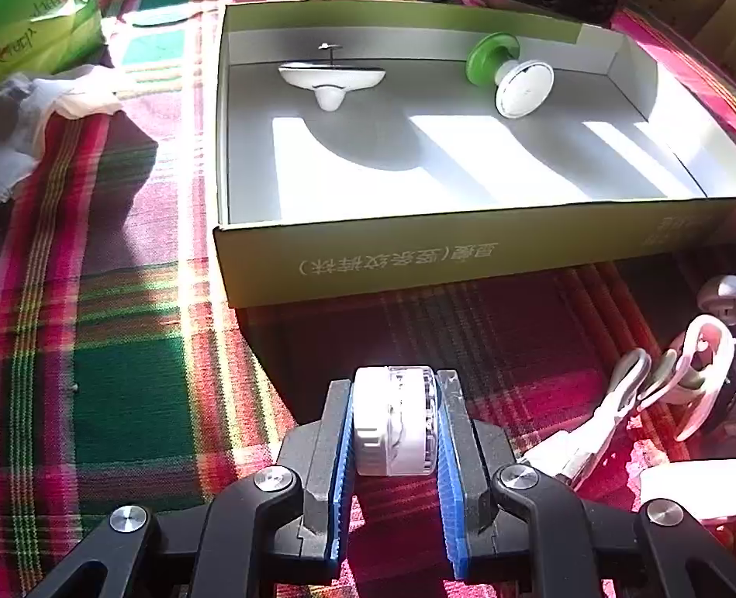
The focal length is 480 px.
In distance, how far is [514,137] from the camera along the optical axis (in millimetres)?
205

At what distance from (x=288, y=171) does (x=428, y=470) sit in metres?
0.119

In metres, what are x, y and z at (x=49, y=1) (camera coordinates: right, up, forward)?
(-0.176, 0.155, 0.178)

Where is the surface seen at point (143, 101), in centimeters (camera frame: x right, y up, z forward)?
(-10.7, 9.1, 19.3)

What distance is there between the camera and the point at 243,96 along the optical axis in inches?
7.74

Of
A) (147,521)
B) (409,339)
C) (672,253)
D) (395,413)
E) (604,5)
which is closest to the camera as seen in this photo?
(147,521)

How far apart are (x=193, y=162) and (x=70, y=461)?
11.9 cm

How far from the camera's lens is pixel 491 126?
8.16 inches

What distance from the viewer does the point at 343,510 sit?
0.080 metres

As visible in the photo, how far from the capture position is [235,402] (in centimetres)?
12.7

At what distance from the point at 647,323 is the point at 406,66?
0.170 metres

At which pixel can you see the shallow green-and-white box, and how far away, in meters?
(471, 264), 0.147 meters

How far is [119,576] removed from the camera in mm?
54

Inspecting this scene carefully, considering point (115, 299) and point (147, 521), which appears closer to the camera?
point (147, 521)

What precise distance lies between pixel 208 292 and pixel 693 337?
0.533 ft

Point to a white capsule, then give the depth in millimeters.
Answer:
(707,489), 102 millimeters

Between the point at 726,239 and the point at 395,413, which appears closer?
the point at 395,413

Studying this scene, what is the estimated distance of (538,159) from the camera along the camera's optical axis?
0.651 ft

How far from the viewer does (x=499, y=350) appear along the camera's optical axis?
0.146 meters
